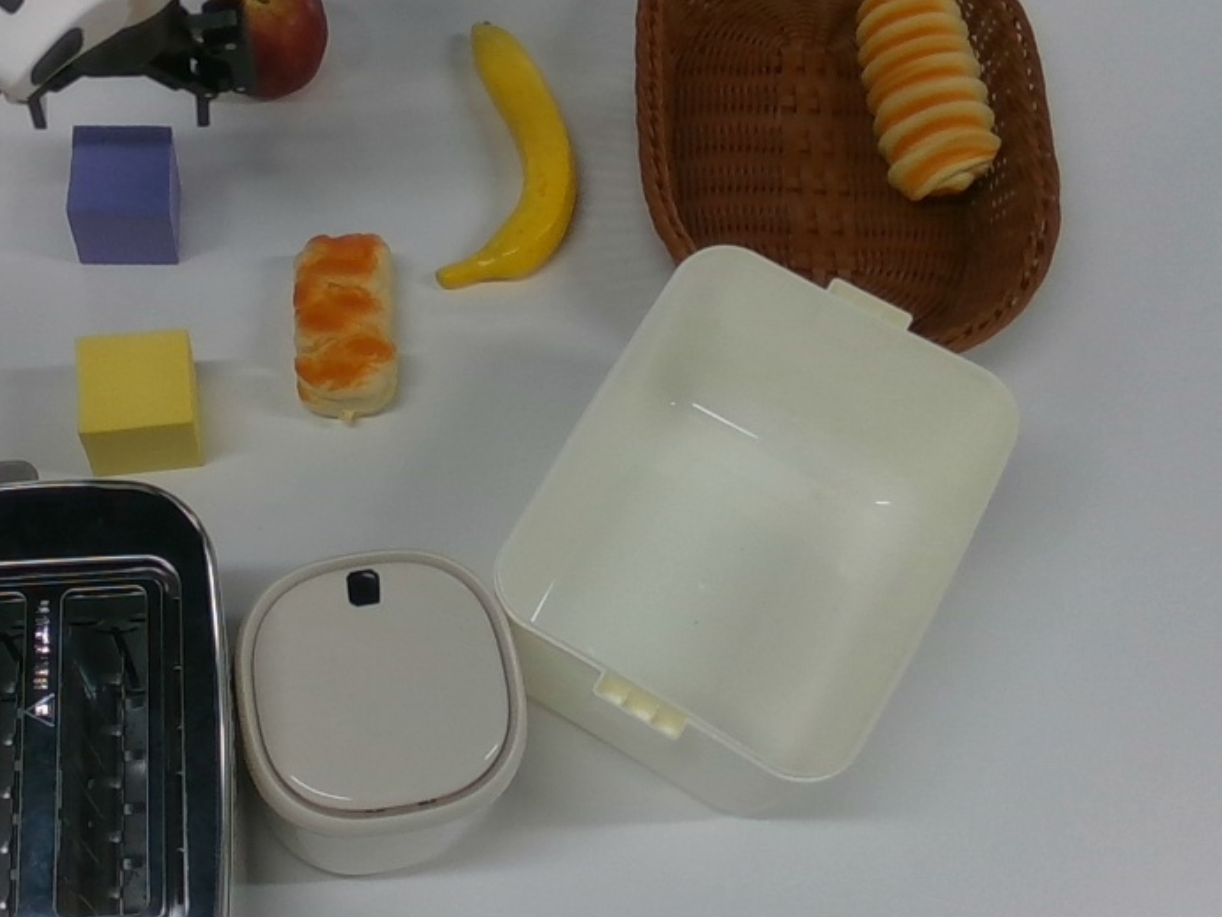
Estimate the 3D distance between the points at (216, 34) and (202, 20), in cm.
1.1
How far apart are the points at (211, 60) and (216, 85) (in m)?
0.014
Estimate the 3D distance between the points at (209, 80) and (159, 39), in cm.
8.2
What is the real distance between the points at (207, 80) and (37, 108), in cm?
9.8
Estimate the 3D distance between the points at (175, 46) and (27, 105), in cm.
11.0
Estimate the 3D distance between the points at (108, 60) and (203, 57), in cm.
10.1
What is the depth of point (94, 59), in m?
0.772
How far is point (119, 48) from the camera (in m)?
0.765
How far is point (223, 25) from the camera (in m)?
0.814
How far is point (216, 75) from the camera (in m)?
0.862
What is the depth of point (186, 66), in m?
0.844
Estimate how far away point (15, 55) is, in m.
0.697
